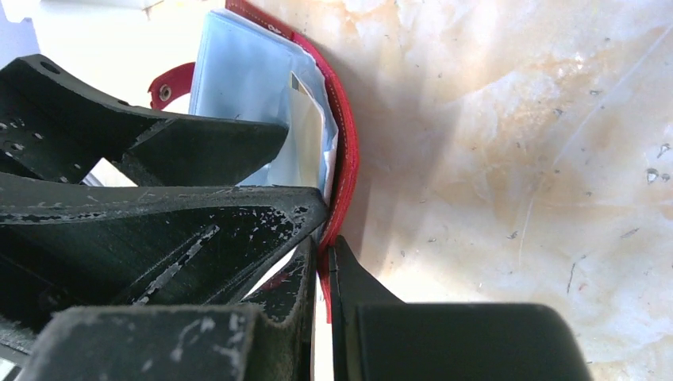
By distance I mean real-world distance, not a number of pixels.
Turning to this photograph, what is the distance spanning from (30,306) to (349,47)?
13.9cm

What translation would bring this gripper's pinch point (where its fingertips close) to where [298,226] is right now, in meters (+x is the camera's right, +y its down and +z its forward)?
(-0.009, -0.009, -0.034)

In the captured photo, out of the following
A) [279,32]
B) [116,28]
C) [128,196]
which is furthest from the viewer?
[116,28]

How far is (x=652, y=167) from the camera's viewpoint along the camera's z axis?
0.093m

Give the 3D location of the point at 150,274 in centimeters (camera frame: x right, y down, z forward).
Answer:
(-5.6, 2.5, 10.3)

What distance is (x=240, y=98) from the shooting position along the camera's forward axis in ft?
0.619

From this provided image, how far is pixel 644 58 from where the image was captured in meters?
0.088

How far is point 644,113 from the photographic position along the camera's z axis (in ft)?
0.299

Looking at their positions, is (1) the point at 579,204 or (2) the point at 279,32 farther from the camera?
(2) the point at 279,32

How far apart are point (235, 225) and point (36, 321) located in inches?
2.17

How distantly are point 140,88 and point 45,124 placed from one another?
0.607ft

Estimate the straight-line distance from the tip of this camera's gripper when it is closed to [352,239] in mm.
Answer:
32

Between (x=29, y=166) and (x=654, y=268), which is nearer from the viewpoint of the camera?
(x=654, y=268)

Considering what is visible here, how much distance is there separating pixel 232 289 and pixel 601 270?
0.391ft

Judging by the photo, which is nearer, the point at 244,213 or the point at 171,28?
the point at 244,213

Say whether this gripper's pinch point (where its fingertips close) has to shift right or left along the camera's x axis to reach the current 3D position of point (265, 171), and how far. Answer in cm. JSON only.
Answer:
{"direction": "left", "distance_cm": 3.6}

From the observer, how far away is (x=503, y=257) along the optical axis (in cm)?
12.8

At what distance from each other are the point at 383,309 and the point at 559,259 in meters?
0.108

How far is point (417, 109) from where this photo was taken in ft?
0.442

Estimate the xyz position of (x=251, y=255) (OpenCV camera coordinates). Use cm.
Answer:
(-2.8, 2.1, 11.4)

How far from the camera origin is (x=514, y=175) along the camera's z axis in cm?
11.7

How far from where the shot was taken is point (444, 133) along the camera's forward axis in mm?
130

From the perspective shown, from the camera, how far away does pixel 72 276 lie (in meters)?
0.097

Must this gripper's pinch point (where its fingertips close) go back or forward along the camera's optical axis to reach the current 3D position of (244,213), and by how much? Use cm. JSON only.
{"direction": "back", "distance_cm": 4.2}

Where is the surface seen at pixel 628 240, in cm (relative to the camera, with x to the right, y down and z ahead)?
(8.7, 1.4, 10.1)

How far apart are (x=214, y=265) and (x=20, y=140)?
0.095m

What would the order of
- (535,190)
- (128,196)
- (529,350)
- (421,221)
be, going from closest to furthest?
(529,350), (128,196), (535,190), (421,221)
